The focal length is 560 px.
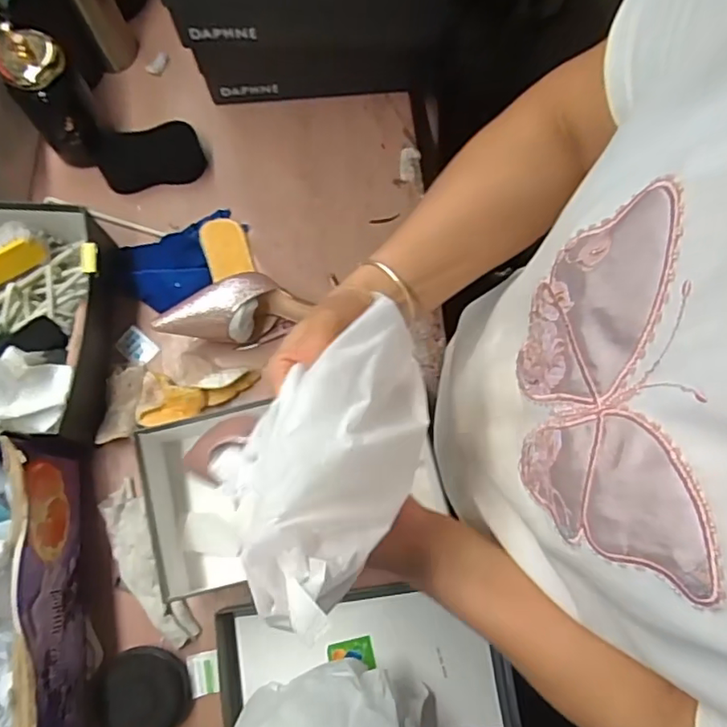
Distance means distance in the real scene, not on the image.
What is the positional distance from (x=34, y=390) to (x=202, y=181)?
0.343 meters

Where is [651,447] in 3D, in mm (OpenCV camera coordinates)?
(131, 39, 251)

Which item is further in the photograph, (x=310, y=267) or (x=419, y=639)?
(x=310, y=267)

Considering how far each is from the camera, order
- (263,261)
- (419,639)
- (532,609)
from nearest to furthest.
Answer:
(532,609), (419,639), (263,261)

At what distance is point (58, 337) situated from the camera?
1.965 feet

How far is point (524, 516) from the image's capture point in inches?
14.15

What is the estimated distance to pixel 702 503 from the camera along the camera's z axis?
22.5cm

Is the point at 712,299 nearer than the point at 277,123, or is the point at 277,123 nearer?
the point at 712,299

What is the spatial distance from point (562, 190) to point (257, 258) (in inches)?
16.66

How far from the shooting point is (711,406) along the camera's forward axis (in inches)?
8.99

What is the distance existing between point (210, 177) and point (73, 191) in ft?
0.557

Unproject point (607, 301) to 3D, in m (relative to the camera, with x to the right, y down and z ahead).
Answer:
(0.117, -0.028, 0.271)

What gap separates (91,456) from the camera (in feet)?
2.087

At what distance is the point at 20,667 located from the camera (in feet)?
1.497

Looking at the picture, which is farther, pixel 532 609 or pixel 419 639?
pixel 419 639

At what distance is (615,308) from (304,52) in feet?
1.850

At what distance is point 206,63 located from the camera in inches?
27.51

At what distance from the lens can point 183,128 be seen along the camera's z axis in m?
0.724

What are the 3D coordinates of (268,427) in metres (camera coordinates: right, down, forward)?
(-0.053, 0.037, 0.307)

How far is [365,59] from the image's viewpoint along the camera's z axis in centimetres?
70.5

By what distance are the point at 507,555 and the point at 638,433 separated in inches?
6.09

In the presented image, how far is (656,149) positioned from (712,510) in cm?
16.3

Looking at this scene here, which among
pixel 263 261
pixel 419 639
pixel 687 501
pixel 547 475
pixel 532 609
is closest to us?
pixel 687 501
